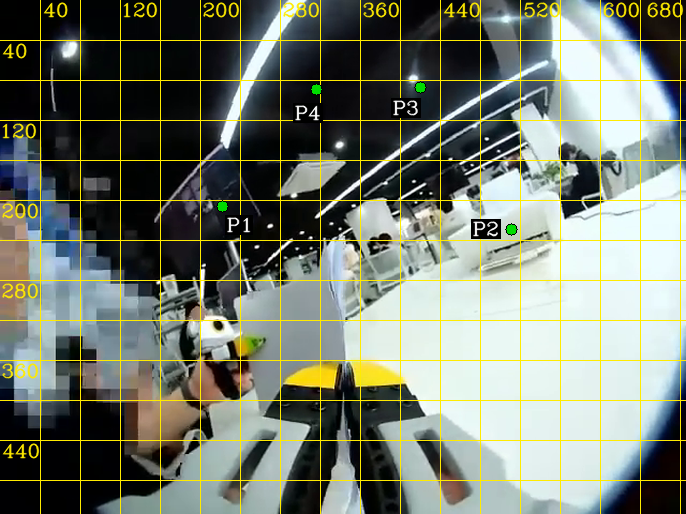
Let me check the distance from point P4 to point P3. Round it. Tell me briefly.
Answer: 156 cm
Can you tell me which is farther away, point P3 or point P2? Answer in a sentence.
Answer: Point P3 is the farther one.
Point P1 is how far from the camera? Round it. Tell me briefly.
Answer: Depth: 78 cm.
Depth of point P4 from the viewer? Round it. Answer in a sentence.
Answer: Point P4 sits about 205 cm away.
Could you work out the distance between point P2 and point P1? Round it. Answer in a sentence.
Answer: That's roughly 104 cm.
